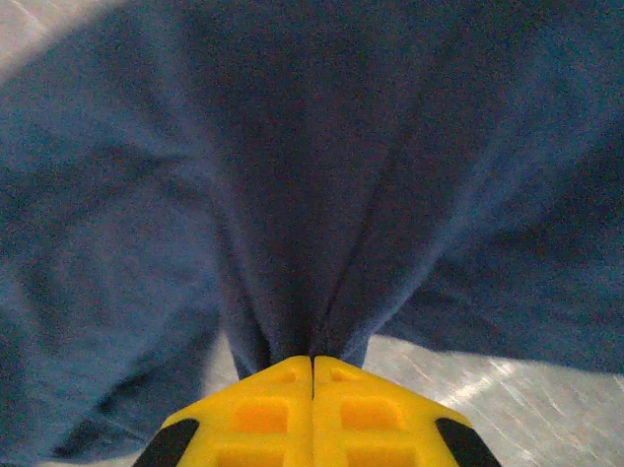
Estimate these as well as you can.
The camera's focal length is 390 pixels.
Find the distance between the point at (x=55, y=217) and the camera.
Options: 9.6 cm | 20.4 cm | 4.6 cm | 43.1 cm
20.4 cm
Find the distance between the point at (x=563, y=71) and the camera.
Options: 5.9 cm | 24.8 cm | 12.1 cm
12.1 cm
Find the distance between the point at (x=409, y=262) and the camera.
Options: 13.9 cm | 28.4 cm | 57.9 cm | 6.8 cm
13.9 cm
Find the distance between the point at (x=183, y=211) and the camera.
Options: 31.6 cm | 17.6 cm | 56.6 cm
17.6 cm
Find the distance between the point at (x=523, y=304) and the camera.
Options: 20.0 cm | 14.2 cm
14.2 cm
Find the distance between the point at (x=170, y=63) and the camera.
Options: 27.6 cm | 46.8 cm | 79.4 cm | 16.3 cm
16.3 cm
